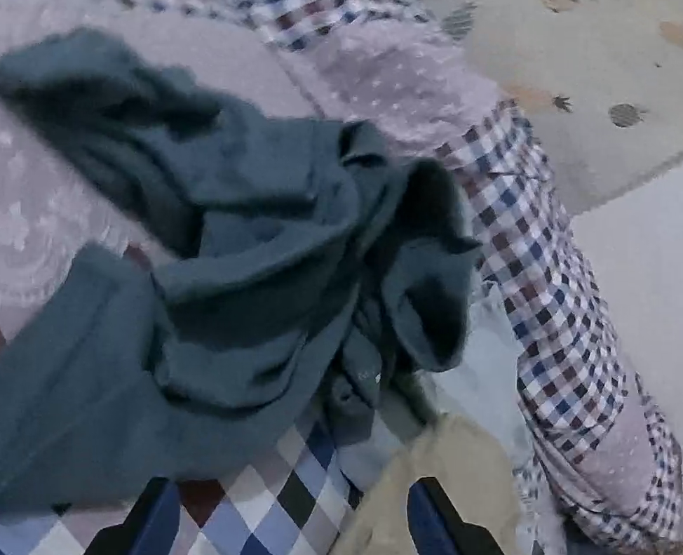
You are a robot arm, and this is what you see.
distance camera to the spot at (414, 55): 57.4cm.
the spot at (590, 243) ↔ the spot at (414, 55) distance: 76.0cm.
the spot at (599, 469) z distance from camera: 72.4cm.
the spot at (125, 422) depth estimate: 13.0cm.
